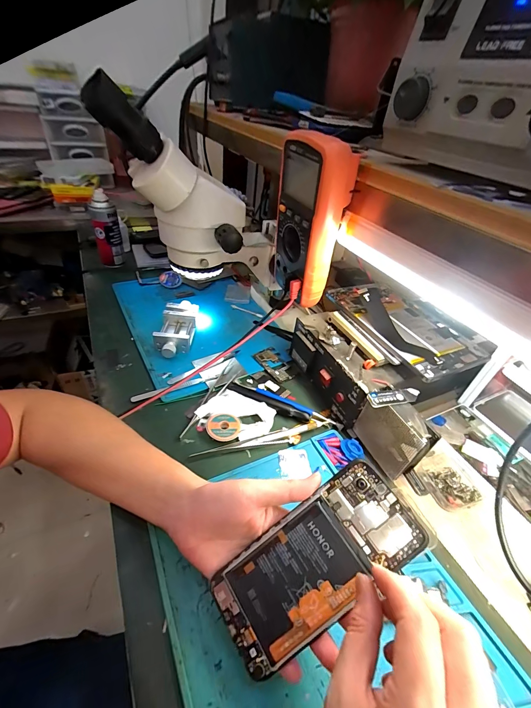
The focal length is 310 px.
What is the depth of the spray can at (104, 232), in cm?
65.5
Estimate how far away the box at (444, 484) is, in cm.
37.4
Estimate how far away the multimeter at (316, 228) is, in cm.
36.0
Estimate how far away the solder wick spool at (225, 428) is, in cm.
39.4
